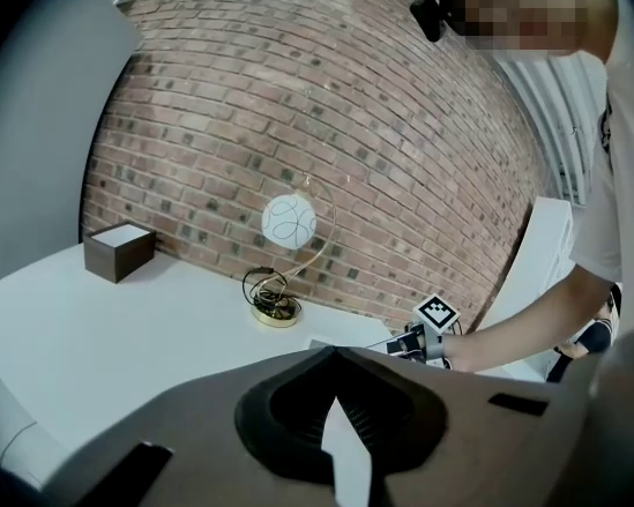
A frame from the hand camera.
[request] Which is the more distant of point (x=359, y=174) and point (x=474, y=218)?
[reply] Point (x=474, y=218).
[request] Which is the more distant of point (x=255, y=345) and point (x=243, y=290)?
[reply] Point (x=243, y=290).
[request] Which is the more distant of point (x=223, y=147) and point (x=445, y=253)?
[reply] Point (x=445, y=253).
